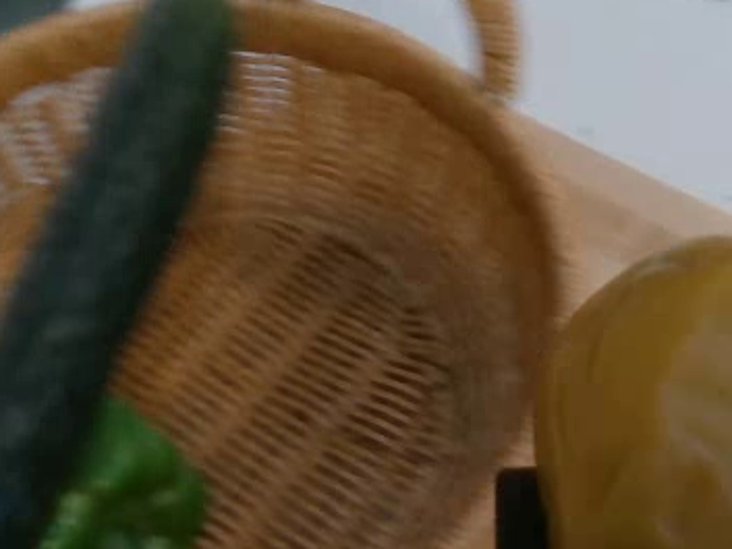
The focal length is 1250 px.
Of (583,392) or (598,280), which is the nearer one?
(583,392)

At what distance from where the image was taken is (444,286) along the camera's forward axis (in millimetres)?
463

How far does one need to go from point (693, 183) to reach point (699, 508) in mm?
382

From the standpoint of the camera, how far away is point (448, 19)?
58.1 cm

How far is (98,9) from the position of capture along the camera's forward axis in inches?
19.28

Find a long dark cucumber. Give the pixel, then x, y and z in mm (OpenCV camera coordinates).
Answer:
[44,361], at (-86, 24, 348)

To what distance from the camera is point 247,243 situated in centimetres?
49.5

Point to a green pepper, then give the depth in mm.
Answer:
[117, 521], 383 mm

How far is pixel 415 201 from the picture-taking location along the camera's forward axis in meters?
0.48

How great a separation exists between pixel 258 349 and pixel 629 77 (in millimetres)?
208

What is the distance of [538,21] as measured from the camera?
0.57 meters

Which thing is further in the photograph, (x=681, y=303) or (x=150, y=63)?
(x=150, y=63)

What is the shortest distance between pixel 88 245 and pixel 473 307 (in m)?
0.14

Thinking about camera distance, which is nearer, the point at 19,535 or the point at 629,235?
the point at 19,535

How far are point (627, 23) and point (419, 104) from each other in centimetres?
15.6

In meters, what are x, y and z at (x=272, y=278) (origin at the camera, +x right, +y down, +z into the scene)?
(-0.035, 0.002, 0.483)

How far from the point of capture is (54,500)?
34.8cm

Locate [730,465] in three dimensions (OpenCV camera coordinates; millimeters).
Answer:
(42, 22, 142)

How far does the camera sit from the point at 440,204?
471 mm

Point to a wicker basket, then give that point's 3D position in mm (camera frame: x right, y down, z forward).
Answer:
[370,340], at (1, 24, 460)
